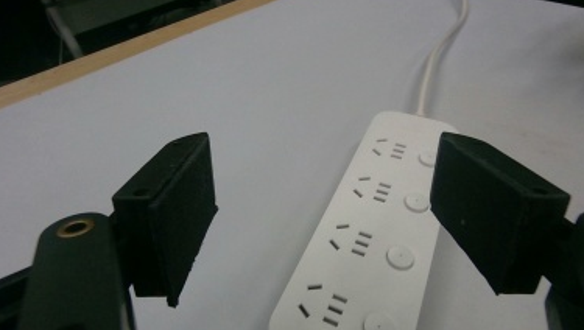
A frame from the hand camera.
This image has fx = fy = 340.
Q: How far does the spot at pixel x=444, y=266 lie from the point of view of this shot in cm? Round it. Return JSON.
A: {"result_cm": 21}
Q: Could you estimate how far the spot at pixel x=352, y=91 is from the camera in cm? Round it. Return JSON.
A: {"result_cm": 36}
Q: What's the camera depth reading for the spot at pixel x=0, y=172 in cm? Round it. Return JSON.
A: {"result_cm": 31}
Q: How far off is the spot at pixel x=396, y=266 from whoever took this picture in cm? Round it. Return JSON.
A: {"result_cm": 18}
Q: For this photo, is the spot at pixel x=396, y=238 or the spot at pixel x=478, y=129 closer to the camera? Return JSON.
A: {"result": "spot at pixel x=396, y=238"}
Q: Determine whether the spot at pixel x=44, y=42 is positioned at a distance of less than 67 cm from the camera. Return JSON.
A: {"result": false}
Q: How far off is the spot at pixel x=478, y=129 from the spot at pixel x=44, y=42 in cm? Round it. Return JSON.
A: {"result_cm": 171}
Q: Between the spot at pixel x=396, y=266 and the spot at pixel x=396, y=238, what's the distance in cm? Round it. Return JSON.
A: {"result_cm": 2}
